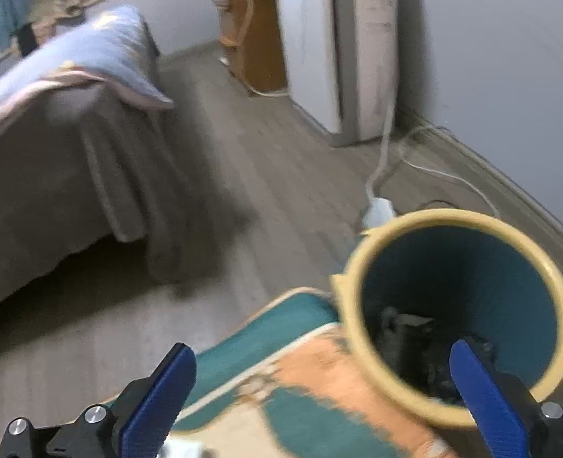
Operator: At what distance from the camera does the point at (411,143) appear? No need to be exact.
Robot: 96 centimeters
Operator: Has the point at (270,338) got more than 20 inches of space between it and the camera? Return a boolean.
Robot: false
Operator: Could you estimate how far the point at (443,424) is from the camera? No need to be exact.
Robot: 20 centimeters
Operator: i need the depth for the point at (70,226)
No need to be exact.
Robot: 59 centimeters
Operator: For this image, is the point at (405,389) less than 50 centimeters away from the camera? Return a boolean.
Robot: true
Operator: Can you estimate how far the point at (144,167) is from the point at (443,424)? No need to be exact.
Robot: 65 centimeters
